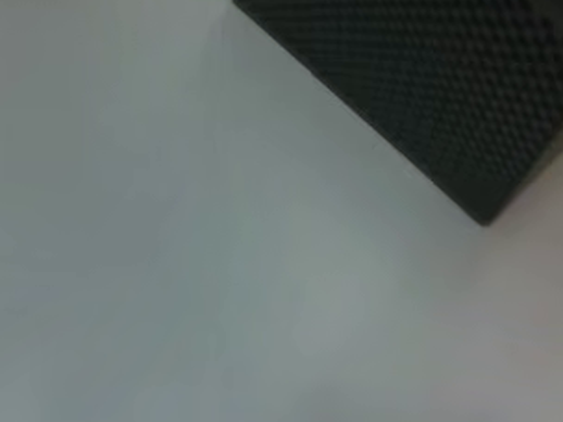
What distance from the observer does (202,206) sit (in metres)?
0.230

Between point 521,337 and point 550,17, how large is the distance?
105mm

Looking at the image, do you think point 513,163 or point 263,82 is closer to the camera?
point 513,163

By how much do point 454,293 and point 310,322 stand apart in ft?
0.095

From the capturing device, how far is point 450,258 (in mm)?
226

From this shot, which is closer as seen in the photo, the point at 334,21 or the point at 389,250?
the point at 334,21

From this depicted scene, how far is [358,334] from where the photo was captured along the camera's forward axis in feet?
0.733

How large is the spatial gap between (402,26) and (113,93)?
8.4 centimetres

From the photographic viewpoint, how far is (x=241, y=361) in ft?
0.732

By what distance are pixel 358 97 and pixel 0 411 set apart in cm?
9.5

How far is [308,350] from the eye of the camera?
223mm

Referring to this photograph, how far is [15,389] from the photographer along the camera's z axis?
0.224 m

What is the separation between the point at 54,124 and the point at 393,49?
0.276 feet

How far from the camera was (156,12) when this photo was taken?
0.238m

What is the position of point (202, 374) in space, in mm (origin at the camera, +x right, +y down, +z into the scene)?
(-16, 33, 223)

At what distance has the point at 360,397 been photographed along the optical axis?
22.1 centimetres

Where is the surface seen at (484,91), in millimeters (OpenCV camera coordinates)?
(29, -17, 164)

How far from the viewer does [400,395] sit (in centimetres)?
22.1

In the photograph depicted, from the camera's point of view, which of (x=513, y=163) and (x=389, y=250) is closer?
(x=513, y=163)

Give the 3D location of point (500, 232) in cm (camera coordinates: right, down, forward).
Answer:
(4.3, 0.4, 22.6)

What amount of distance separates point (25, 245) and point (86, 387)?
32 millimetres
